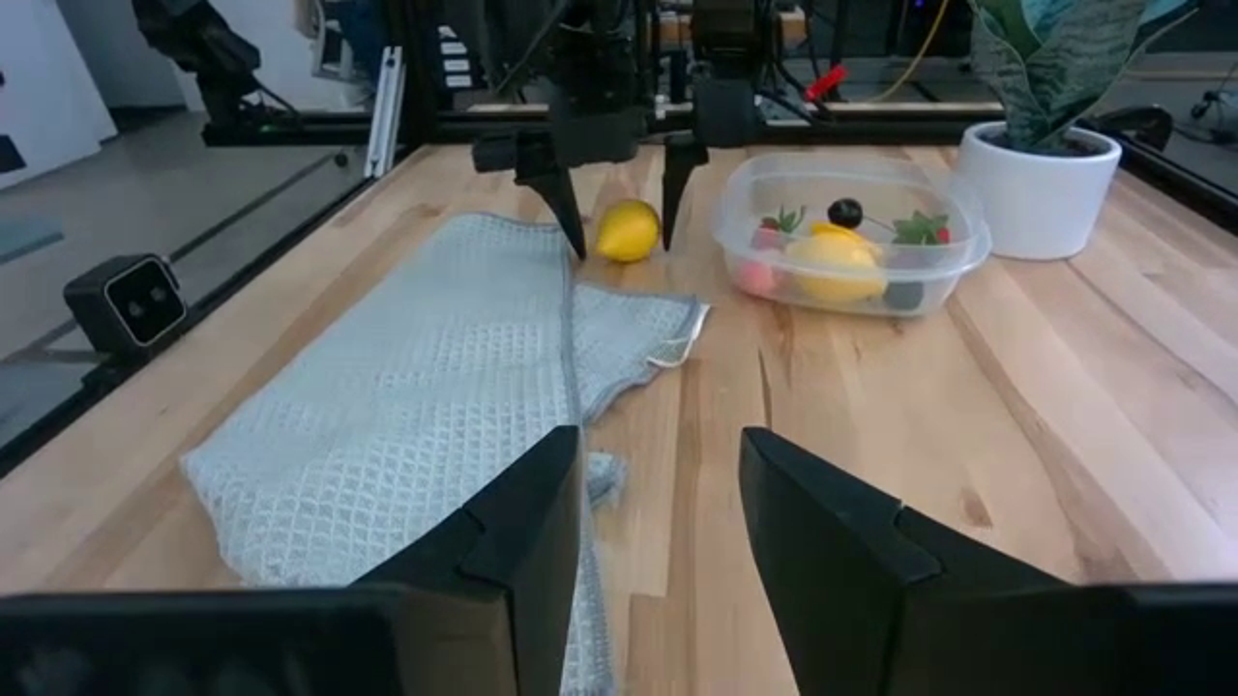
1. How wide must the gripper open to fit around the yellow lemon located at 629,229 (centimetres)?
4.1
2. Give me the range from the camera to the yellow lemon located at 629,229. [centimetres]
44.2
3. Which lies at the greater depth: the dark berry located at 848,203 or the container located at 840,273?
dark berry
